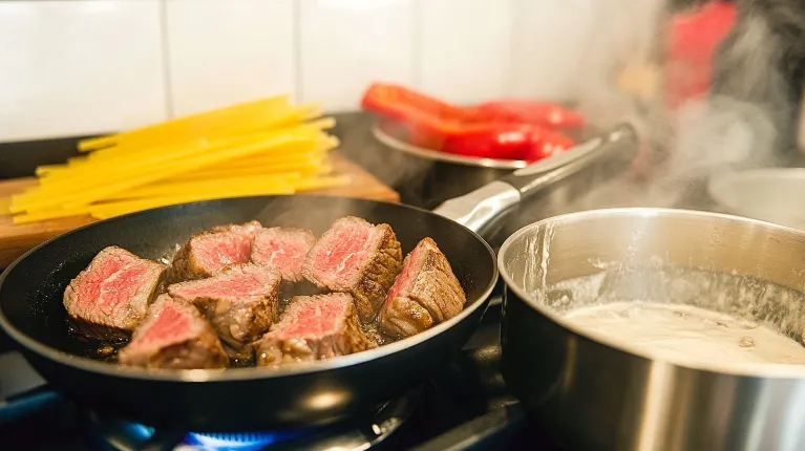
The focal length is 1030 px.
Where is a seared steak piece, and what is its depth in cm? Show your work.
Position in the image: (313, 331)
Opposite edges: (256, 349), (357, 317)
Span in pixels = √((357 − 256)² + (349 − 317)²) = 106 px
Actual span ≈ 5.7 cm
Distance from the camera = focal length × actual span ÷ span in pixels = 1030 × 5.7 ÷ 106 = 55.4 cm
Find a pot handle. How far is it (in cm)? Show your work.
Position in the image: (534, 178)
Opposite edges: (444, 216), (635, 132)
Span in pixels = √((635 − 444)² + (216 − 132)²) = 209 px
Actual span ≈ 13.9 cm
Distance from the camera = focal length × actual span ÷ span in pixels = 1030 × 13.9 ÷ 209 = 68.5 cm
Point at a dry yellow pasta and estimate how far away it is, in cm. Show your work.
Position in the image: (189, 162)
Opposite edges: (0, 199), (334, 136)
Span in pixels = √((334 − 0)² + (199 − 136)²) = 340 px
Actual span ≈ 24.3 cm
Distance from the camera = focal length × actual span ÷ span in pixels = 1030 × 24.3 ÷ 340 = 73.6 cm
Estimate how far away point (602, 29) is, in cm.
97.4
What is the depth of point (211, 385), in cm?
49.6
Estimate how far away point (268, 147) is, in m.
0.742
